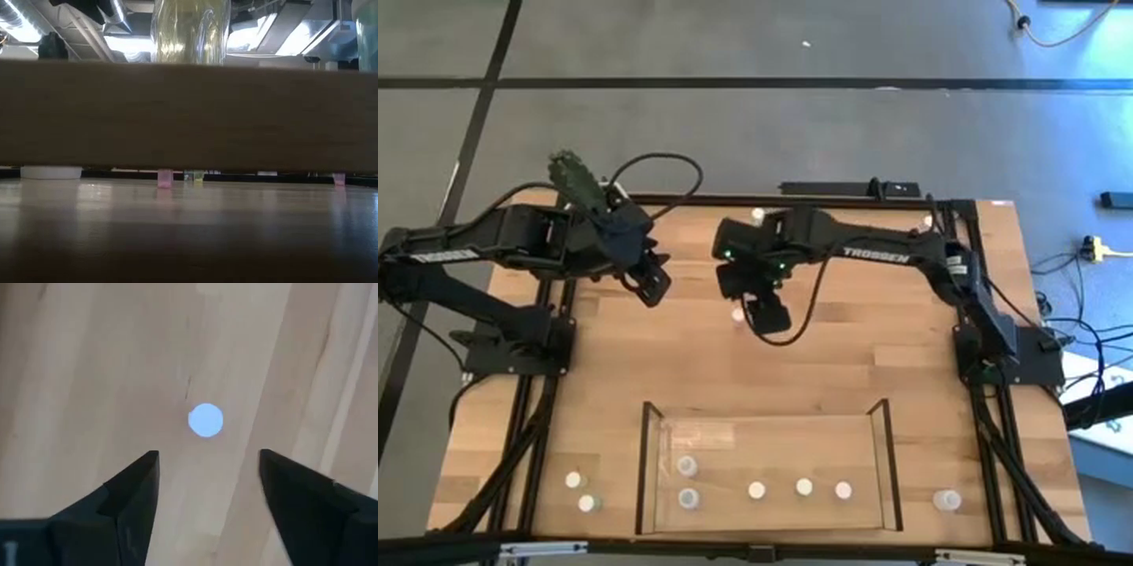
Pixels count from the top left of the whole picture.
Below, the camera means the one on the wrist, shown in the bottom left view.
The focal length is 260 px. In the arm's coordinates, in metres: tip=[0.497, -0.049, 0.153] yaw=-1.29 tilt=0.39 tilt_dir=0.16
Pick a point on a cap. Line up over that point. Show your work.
Cap: pixel (205, 420)
Spot straight below the gripper: (186, 443)
Error right in the picture ≈ 0.011 m
Error up in the picture ≈ 0.022 m
Picture right, in the arm's axes = (cos(yaw), sin(yaw)) = (cos(-1.29), sin(-1.29)) = (0.277, -0.961)
Picture up, in the arm's axes = (-sin(yaw), cos(yaw)) = (0.961, 0.277)
Move = error right · picture right + error up · picture up = 0.011 · (0.277, -0.961) + 0.022 · (0.961, 0.277) = (0.024, -0.004) m
New position = tip + move = (0.497, -0.049) + (0.024, -0.004) = (0.521, -0.053) m
Distance to move = √(0.024² + (-0.004)²) = 0.024 m
Lined up before the move (within 0.02 m)? 0.024 ≥ 0.02, so no
